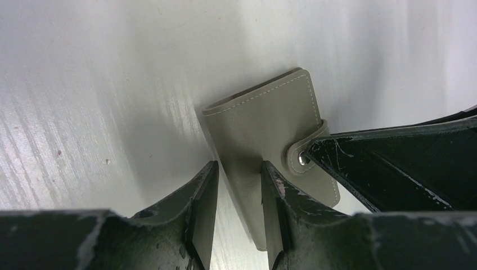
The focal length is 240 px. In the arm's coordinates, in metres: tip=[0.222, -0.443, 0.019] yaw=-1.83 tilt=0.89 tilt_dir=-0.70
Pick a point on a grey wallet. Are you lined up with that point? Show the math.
Grey wallet: at (265, 122)
Spot straight below the gripper: (239, 166)
Error right in the image: about 0.015 m
Error up in the image: about 0.027 m
Image right, in the arm's axes = (cos(yaw), sin(yaw)) = (cos(-1.83), sin(-1.83)) = (-0.256, -0.967)
Image up, in the arm's axes = (-sin(yaw), cos(yaw)) = (0.967, -0.256)
Move = error right * image right + error up * image up = 0.015 * (-0.256, -0.967) + 0.027 * (0.967, -0.256) = (0.022, -0.021) m
New position = tip + move = (0.222, -0.443) + (0.022, -0.021) = (0.244, -0.464) m
Length of the move = sqrt(0.022^2 + (-0.021)^2) = 0.030 m
Lined up (within 0.02 m)? 0.030 >= 0.02, so no
